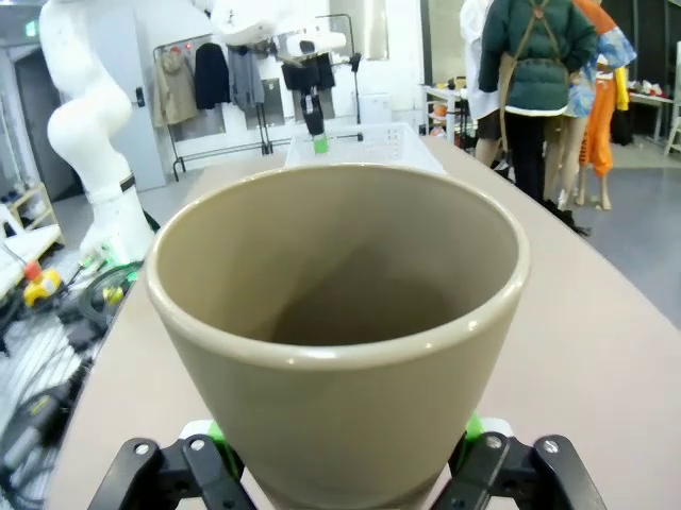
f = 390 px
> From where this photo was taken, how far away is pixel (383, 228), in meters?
0.120 meters
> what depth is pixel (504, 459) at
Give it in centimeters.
8.7 centimeters
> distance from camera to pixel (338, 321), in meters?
0.139 meters
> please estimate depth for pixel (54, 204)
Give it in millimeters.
3872 millimeters
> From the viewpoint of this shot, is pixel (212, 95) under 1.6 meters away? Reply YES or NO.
NO
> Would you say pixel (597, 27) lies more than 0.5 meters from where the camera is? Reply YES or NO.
YES
